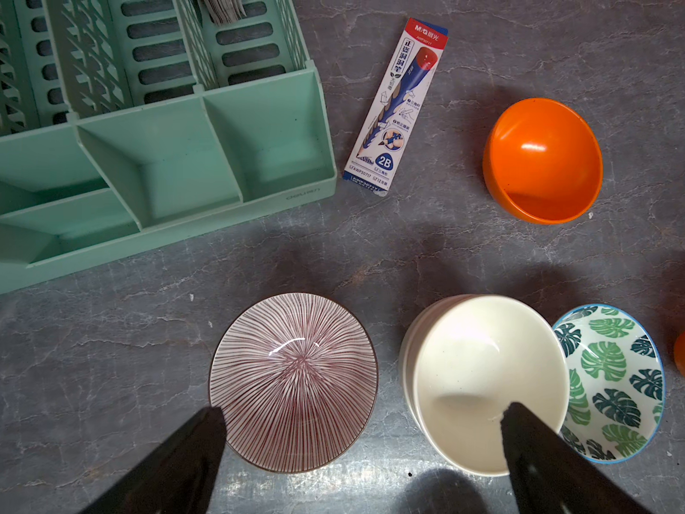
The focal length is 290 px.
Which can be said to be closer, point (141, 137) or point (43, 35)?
point (141, 137)

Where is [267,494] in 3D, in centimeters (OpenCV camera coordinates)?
(-6.4, 19.4, 25.8)

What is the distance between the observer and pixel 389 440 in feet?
0.879

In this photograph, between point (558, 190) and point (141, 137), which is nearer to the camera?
point (141, 137)

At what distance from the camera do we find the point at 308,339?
0.245 meters

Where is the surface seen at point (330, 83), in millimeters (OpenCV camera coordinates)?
(-12, -173, 307)

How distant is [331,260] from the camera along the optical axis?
0.285 m

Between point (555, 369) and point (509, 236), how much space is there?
0.142 meters

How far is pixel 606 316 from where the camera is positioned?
24.5cm

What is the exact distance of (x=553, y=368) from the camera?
198 millimetres

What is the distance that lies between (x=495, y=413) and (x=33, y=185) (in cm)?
40.4

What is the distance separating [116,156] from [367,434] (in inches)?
11.77

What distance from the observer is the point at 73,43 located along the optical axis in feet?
0.732

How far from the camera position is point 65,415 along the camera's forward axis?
0.848 ft

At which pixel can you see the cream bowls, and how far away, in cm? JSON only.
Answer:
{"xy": [482, 383], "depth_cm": 24.0}

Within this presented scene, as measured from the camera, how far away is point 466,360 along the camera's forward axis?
24.5cm

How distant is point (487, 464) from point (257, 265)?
0.236 metres

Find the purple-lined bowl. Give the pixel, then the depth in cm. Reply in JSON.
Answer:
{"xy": [293, 383], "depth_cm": 24.3}

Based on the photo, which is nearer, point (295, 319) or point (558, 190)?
point (295, 319)
